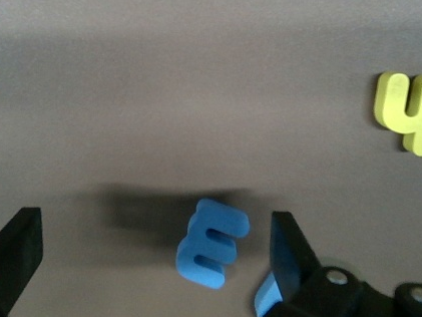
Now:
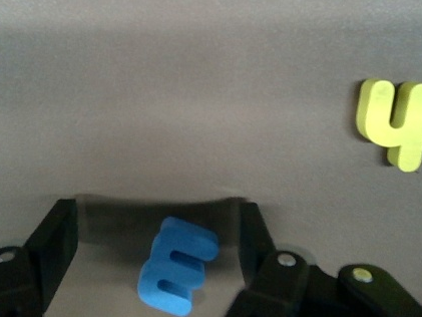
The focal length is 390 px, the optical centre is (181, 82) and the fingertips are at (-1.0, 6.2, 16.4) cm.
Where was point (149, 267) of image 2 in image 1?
[186, 243]
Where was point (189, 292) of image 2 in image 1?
[222, 267]
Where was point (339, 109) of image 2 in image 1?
[358, 100]
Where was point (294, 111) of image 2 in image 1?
[316, 102]
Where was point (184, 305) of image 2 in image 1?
[218, 278]
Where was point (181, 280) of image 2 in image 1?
[215, 255]
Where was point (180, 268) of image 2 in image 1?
[215, 244]
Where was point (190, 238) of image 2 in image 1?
[224, 217]
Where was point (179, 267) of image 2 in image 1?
[213, 244]
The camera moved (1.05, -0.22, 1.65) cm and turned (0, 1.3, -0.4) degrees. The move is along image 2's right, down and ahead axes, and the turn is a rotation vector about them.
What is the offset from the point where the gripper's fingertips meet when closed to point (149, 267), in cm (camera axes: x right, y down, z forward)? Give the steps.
Match in image 1: (186, 243)
Lens distortion: small
Corrected for the turn = (186, 243) rotated by (0, -1.3, 0.4) degrees = (176, 243)
Parallax in x = 176 − 149 = 27 px
Pixels from centre = 176 − 181 = -5 px
Depth = (focal length × move right − pixels from centre × move ahead) ÷ parallax = (390 × 1.05 − (-5) × 1.65) ÷ 27 = (409.5 − (-8.25)) ÷ 27 = 417.75 ÷ 27 = 15.5 cm
Right of the camera = (x − centre x) × depth ÷ focal length = (149 − 181) × 15.5 ÷ 390 = -1.3 cm
Down from the camera = (y − centre y) × depth ÷ focal length = (267 − 82) × 15.5 ÷ 390 = 7.4 cm
Offset = (right, down, depth) − fingertips = (-1.3, 7.4, 15.5) − (-1.0, 6.2, 16.4) = (-0.3, 1.2, -0.9) cm
Between the fingers? maybe
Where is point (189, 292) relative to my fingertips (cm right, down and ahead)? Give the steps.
Match in image 1: (222, 267)
Lens distortion: small
Corrected for the turn = (222, 267) rotated by (0, -1.3, 0.4) degrees = (212, 267)
Parallax in y = 267 − 292 = -25 px
Pixels from centre = 267 − 82 = 185 px
Depth = (focal length × move down − pixels from centre × move ahead) ÷ parallax = (390 × (-0.22) − 185 × 1.65) ÷ (-25) = (-85.8 − 305.25) ÷ (-25) = -391.05 ÷ (-25) = 15.6 cm
Right of the camera = (x − centre x) × depth ÷ focal length = (189 − 181) × 15.6 ÷ 390 = 0.3 cm
Down from the camera = (y − centre y) × depth ÷ focal length = (292 − 82) × 15.6 ÷ 390 = 8.4 cm
Offset = (right, down, depth) − fingertips = (0.3, 8.4, 15.6) − (-1.0, 6.2, 16.4) = (1.3, 2.2, -0.8) cm
Between the fingers? no
